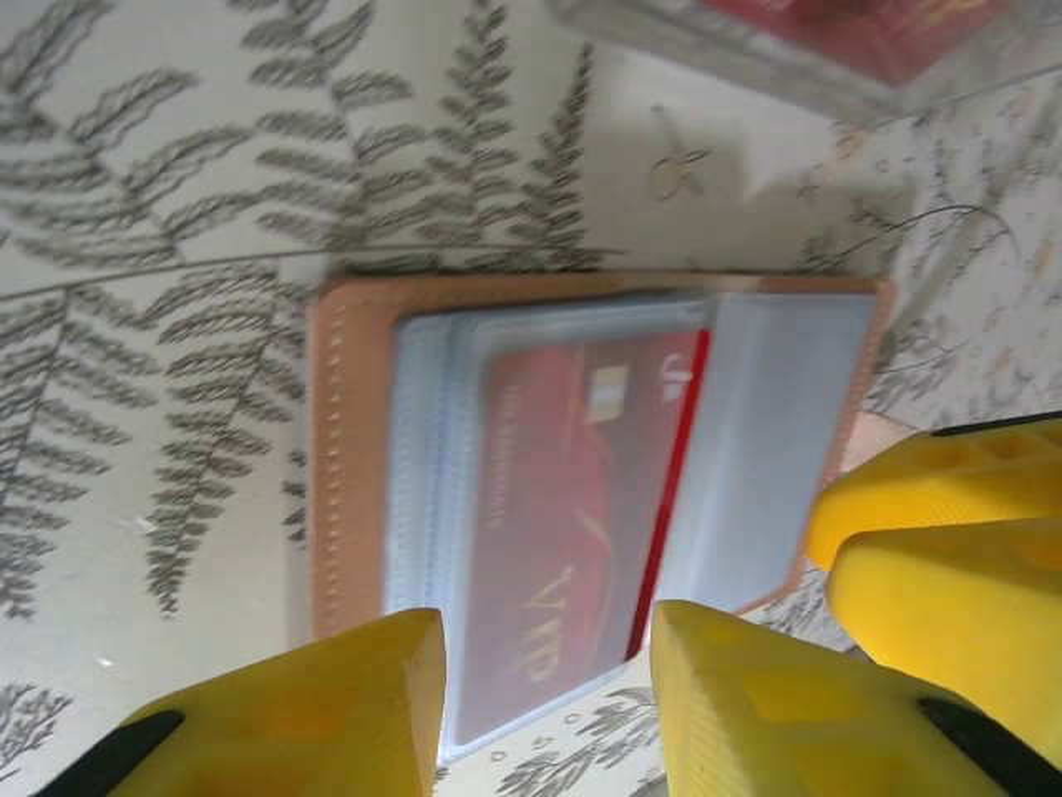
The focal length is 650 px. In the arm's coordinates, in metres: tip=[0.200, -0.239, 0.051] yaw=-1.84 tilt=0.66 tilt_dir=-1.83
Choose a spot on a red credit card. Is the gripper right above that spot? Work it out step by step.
Red credit card: at (573, 498)
Spot straight below the gripper: (455, 547)
Gap right in the picture: about 0.025 m
Gap up in the picture: about 0.001 m
Picture right, in the arm's axes = (cos(yaw), sin(yaw)) = (cos(-1.84), sin(-1.84)) = (-0.266, -0.964)
Picture up, in the arm's axes = (-sin(yaw), cos(yaw)) = (0.964, -0.266)
Move = gap right * picture right + gap up * picture up = 0.025 * (-0.266, -0.964) + 0.001 * (0.964, -0.266) = (-0.006, -0.024) m
New position = tip + move = (0.200, -0.239) + (-0.006, -0.024) = (0.194, -0.263) m
Distance to move = sqrt((-0.006)^2 + (-0.024)^2) = 0.025 m
Lined up (within 0.02 m)? 0.025 >= 0.02, so no
